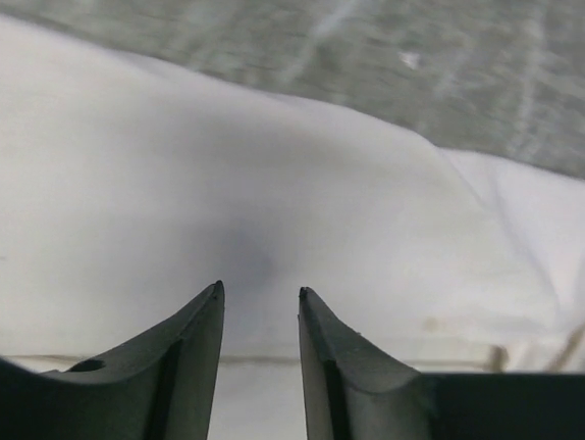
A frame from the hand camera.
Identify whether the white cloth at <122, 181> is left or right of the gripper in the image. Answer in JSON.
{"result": "left"}
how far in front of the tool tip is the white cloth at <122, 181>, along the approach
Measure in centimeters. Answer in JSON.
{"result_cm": 4.6}
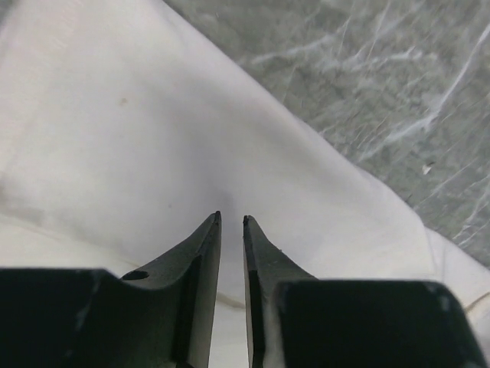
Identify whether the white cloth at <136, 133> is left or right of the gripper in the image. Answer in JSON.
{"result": "left"}
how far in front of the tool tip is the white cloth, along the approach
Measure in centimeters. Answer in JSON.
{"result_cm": 4.3}
